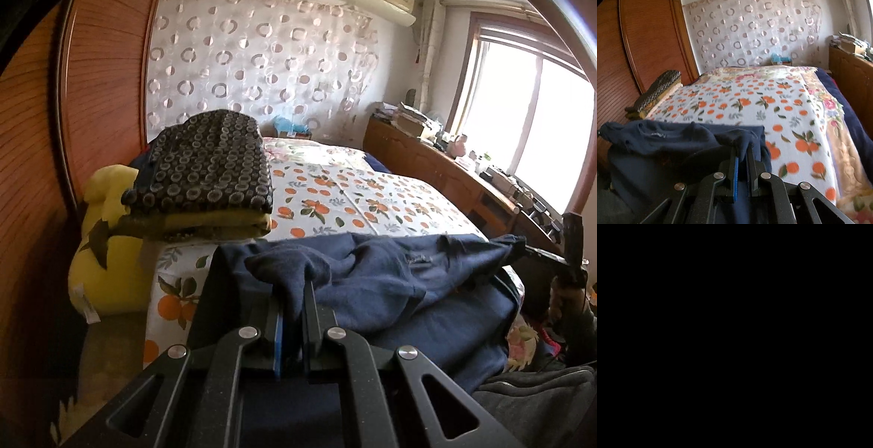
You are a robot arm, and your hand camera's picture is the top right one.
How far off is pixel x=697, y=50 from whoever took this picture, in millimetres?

Around 2146 mm.

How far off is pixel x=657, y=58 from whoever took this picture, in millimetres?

Around 924 mm.

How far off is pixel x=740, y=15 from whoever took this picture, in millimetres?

Around 1616 mm.

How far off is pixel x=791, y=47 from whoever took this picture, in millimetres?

Around 1715 mm.

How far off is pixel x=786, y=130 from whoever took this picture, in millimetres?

Around 226 mm.

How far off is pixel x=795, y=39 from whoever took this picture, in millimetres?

Around 1616 mm.

